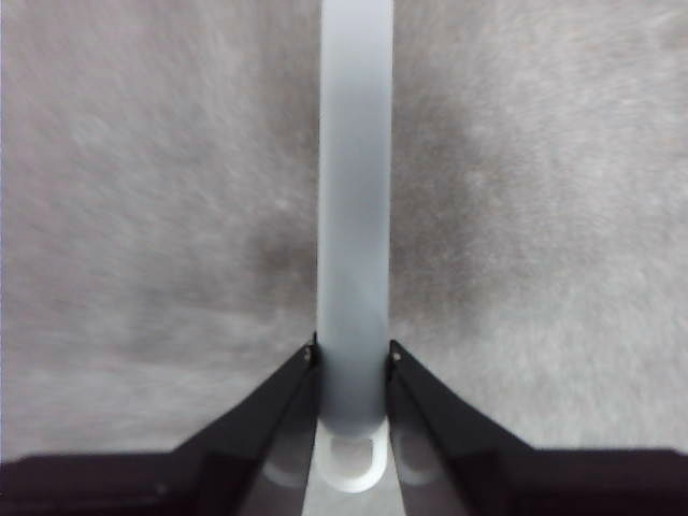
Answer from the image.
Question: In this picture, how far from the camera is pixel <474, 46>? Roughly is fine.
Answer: The camera is separated from pixel <474, 46> by 222 mm.

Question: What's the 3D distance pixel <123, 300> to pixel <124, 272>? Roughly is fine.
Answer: The direct distance between pixel <123, 300> and pixel <124, 272> works out to 11 mm.

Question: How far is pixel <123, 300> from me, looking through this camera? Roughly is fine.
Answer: Pixel <123, 300> sits 197 mm from the camera.

